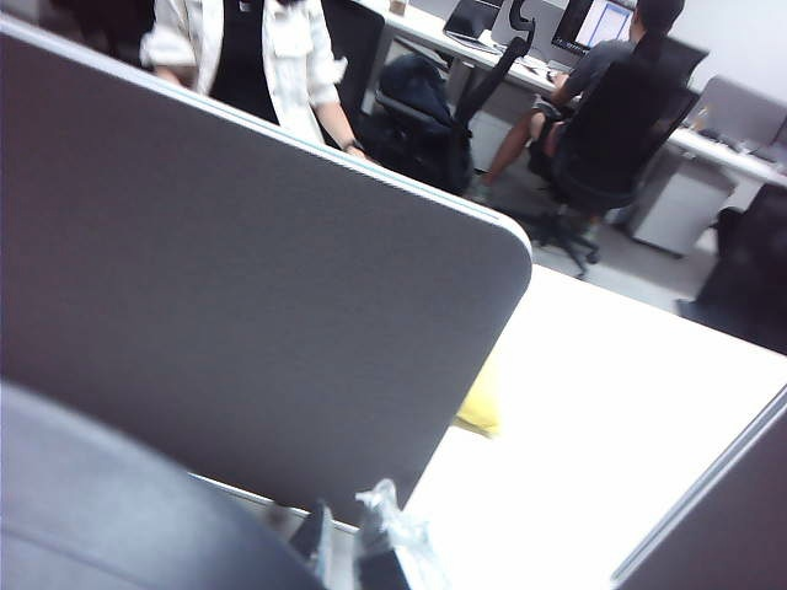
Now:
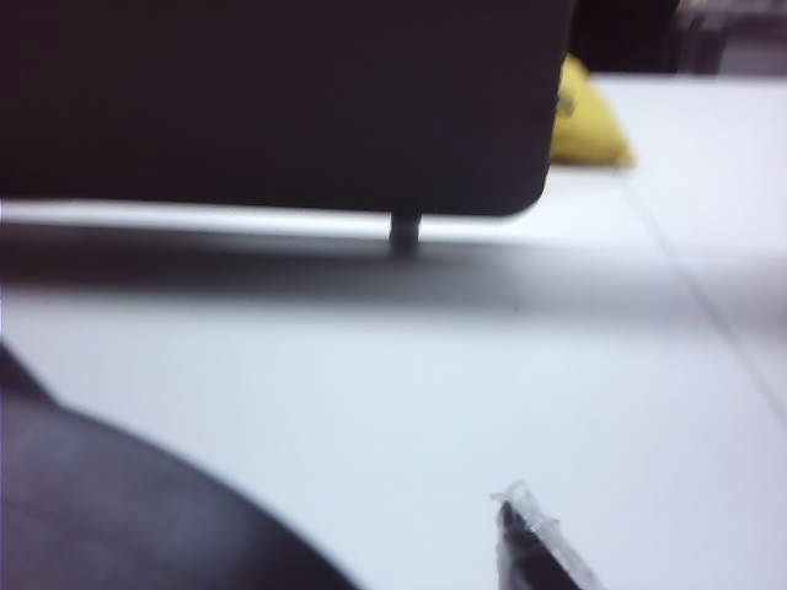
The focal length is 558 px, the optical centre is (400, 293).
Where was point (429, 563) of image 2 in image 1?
out of view
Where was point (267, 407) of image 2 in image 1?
out of view
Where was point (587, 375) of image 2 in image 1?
out of view
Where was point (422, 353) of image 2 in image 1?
out of view
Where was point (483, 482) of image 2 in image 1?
out of view
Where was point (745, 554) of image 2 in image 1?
out of view
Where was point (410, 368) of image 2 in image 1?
out of view
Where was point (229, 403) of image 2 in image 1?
out of view
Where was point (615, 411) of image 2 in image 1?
out of view
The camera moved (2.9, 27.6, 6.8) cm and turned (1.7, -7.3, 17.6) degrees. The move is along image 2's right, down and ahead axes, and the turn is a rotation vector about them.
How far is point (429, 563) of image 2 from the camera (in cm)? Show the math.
Match in image 1: out of view, so can't triangulate
Depth ≈ 20.8 cm
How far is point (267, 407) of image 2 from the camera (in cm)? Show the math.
Match in image 1: out of view, so can't triangulate
Depth ≈ 28.0 cm
